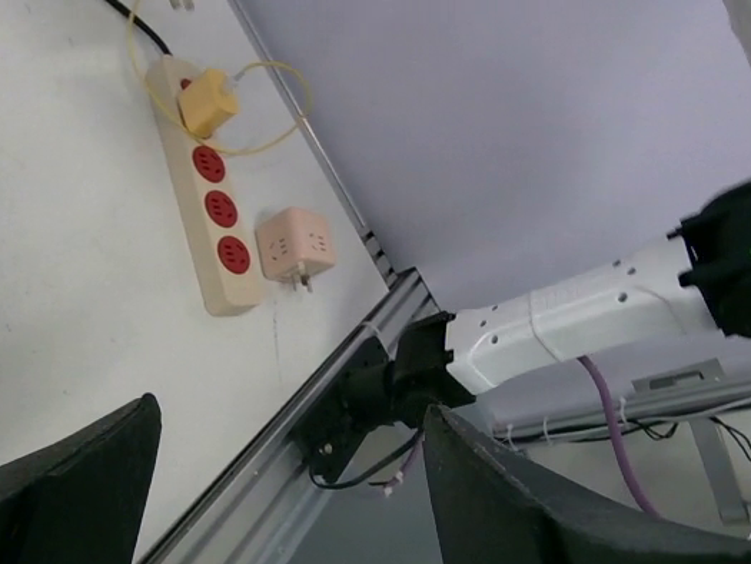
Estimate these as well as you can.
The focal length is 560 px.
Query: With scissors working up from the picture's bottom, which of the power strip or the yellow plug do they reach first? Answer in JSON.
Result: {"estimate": "the power strip"}
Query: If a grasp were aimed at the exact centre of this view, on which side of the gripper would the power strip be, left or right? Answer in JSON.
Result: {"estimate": "left"}
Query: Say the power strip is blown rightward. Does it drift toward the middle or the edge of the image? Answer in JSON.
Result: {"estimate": "the middle"}
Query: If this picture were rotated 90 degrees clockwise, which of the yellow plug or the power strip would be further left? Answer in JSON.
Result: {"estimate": "the power strip"}
